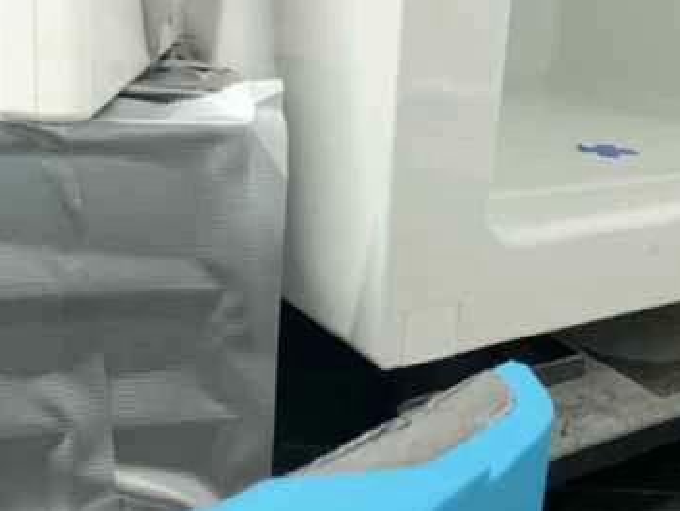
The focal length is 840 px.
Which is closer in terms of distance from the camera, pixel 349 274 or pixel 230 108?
pixel 230 108

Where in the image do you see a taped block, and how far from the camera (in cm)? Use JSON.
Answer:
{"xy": [72, 336], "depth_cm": 20.2}

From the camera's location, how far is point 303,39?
235 mm

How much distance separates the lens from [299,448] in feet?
0.831

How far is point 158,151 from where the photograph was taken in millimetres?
189

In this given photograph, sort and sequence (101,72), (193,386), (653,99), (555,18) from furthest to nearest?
(555,18)
(653,99)
(193,386)
(101,72)

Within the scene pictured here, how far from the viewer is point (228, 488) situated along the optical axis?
0.727ft

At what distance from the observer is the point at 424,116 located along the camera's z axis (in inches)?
8.14

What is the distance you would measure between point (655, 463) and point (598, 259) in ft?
0.227

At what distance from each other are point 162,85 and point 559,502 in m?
0.159

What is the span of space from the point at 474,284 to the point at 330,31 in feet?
0.255

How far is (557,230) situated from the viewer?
241 mm

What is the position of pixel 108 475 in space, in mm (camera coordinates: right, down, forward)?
(-57, 55, 215)

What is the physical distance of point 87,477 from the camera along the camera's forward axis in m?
0.214

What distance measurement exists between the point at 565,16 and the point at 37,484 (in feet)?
1.316

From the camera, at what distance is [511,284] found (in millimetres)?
236

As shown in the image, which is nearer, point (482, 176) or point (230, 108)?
point (230, 108)

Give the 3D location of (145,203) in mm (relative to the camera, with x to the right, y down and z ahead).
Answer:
(-43, -12, 194)
